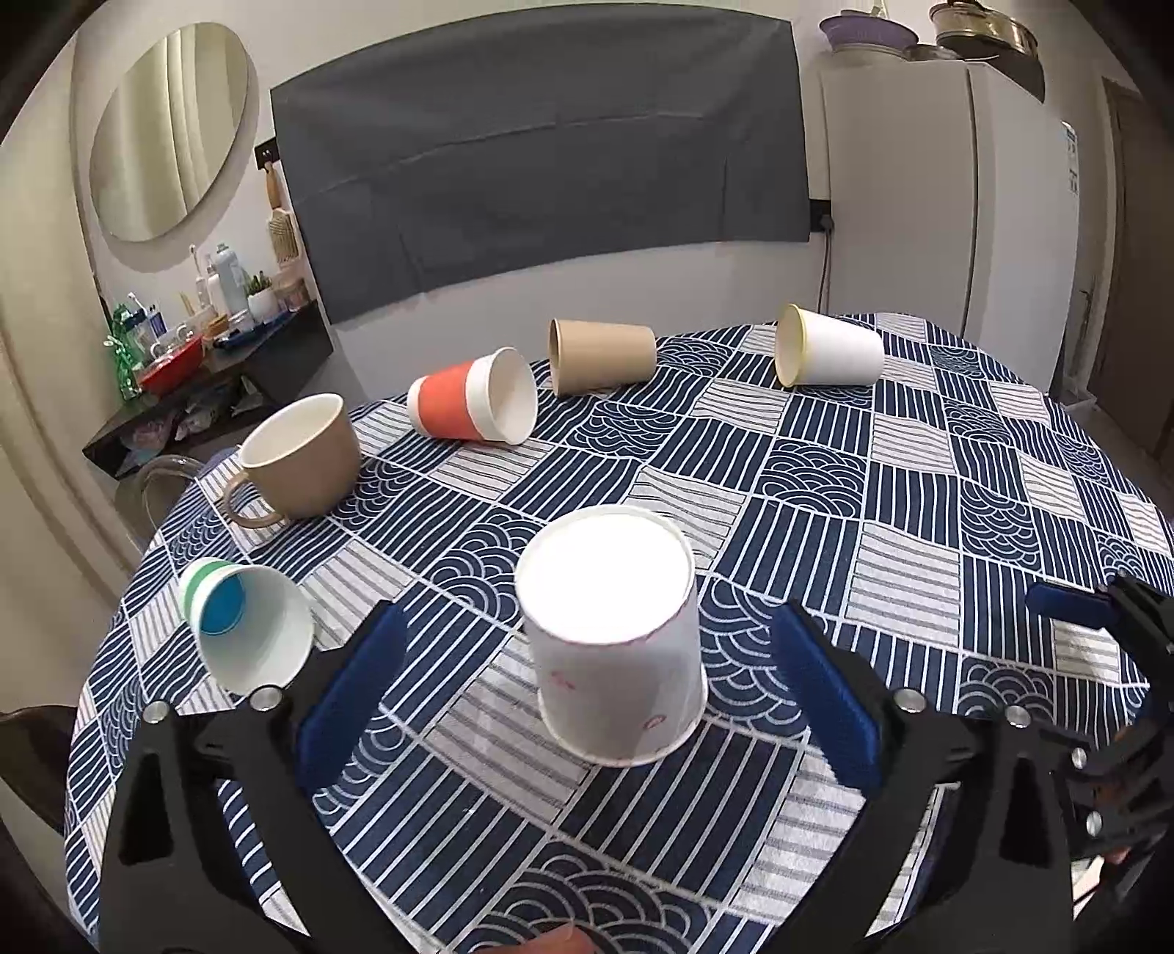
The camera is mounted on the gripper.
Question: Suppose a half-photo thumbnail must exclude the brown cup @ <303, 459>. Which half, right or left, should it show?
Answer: right

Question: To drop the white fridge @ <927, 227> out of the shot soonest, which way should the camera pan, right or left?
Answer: left

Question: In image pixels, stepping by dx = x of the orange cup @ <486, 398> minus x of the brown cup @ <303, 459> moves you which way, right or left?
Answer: right

